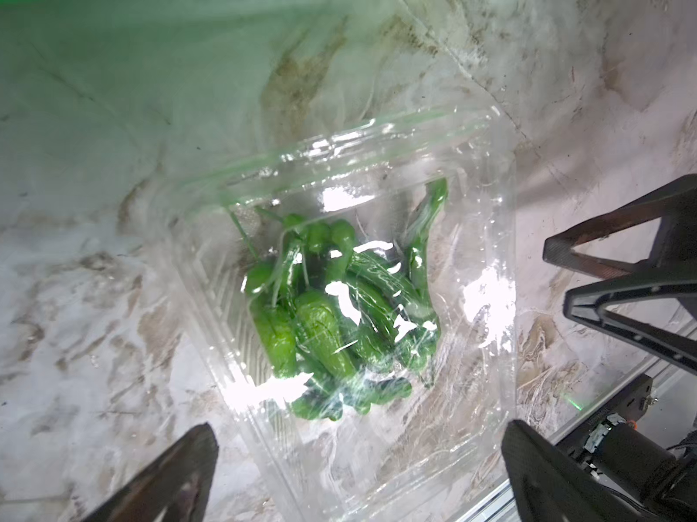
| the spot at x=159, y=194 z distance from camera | 0.132 meters |
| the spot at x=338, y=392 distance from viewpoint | 0.162 meters |
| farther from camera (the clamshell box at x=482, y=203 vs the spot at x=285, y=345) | The clamshell box at x=482, y=203 |
